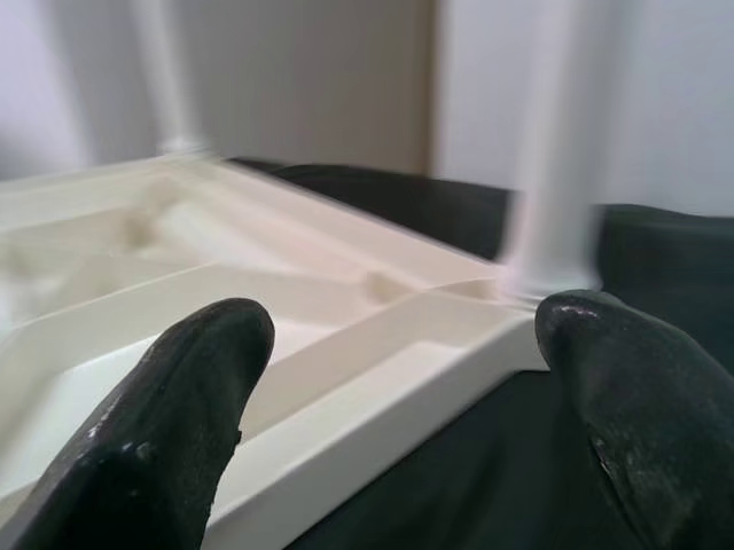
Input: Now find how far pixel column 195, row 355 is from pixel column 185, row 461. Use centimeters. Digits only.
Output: 1.5
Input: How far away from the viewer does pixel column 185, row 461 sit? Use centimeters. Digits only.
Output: 6.5
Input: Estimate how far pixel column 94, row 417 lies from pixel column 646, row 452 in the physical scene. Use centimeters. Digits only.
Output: 7.8
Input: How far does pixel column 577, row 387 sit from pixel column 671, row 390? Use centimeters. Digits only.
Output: 2.1
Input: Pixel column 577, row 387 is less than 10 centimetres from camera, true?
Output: Yes.
